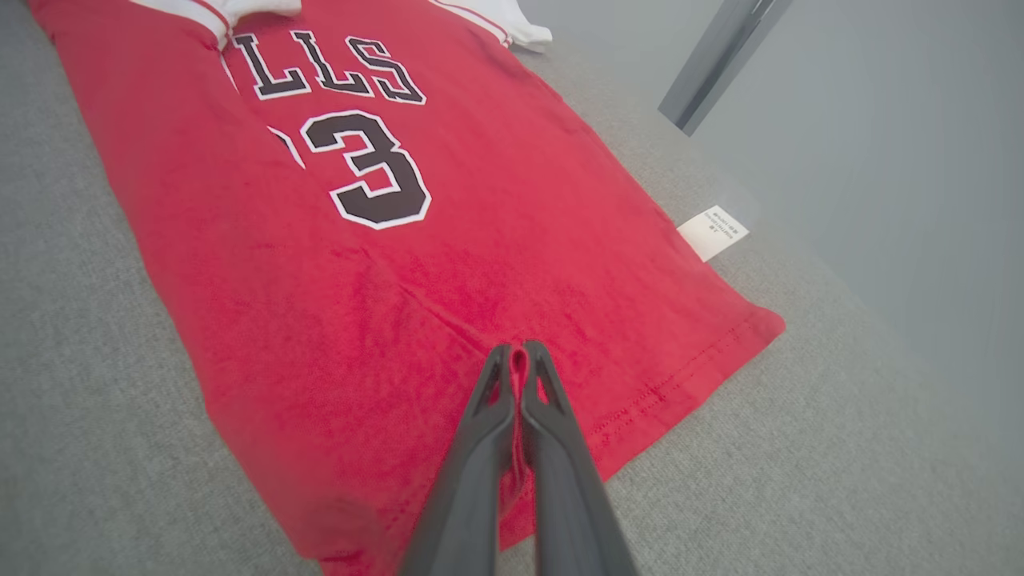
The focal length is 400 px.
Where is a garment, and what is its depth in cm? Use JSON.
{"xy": [393, 218], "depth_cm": 16.7}
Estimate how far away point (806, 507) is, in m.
0.164
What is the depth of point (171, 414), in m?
0.122
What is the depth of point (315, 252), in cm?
14.7
